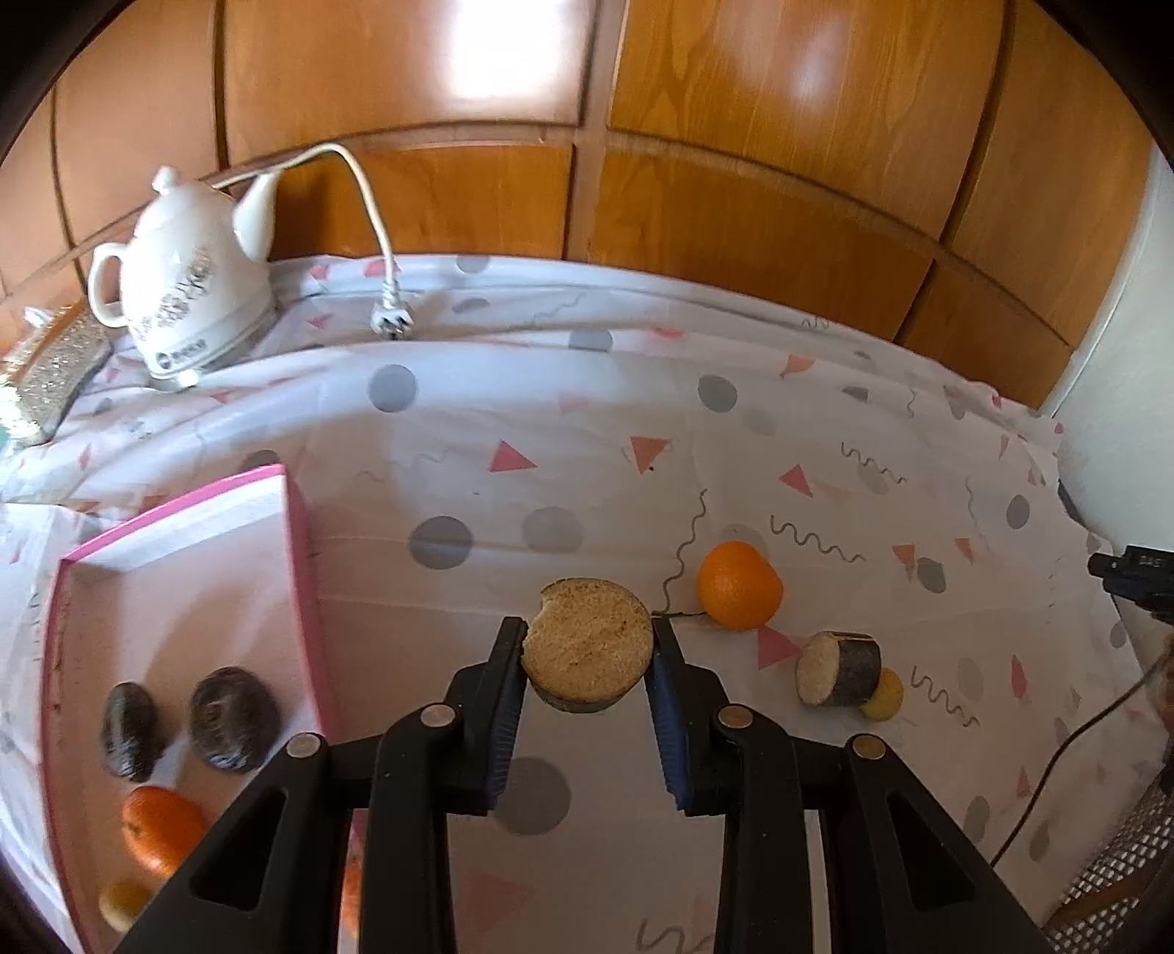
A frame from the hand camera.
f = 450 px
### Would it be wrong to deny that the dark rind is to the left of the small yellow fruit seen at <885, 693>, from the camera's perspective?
yes

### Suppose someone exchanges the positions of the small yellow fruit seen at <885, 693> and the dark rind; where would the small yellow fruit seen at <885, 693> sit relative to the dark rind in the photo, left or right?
left

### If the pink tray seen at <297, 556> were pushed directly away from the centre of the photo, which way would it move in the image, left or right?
left

